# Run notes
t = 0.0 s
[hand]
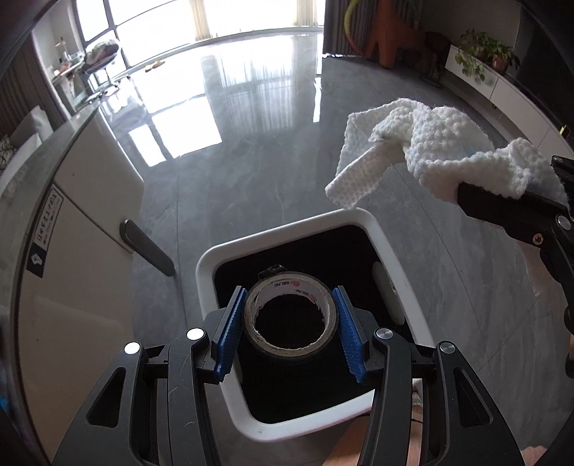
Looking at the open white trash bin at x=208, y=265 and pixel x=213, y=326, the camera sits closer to pixel x=213, y=326.
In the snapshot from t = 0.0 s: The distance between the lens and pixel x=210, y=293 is 20.0 cm.
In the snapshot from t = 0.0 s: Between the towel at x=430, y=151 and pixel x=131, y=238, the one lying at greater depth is pixel x=131, y=238.
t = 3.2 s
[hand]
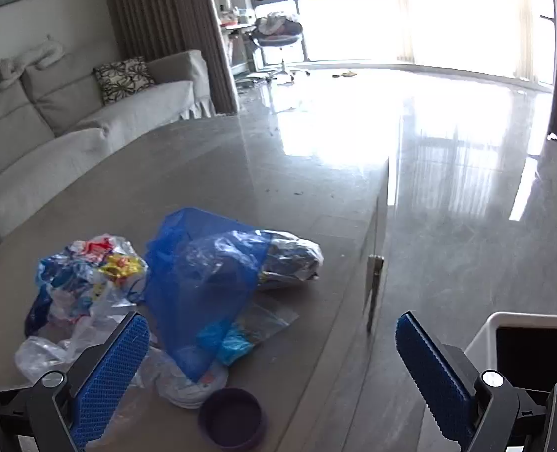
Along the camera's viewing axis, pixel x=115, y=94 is 166.4 cm out.
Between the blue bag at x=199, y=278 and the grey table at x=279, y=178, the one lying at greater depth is the grey table.
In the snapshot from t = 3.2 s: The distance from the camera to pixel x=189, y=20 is 178.1 cm.
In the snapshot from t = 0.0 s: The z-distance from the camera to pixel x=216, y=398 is 36.9 cm.
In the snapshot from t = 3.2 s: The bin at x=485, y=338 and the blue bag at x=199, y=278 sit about 35.1 cm from each other.
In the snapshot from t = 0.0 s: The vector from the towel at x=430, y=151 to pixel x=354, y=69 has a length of 166.1 cm.
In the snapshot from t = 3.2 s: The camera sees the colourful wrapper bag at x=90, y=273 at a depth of 22.7 cm.
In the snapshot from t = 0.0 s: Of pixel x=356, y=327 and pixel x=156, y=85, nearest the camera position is pixel x=356, y=327.
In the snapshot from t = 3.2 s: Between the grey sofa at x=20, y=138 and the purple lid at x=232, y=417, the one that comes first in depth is the purple lid.
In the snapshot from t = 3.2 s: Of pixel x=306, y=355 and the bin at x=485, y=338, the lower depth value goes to pixel x=306, y=355.
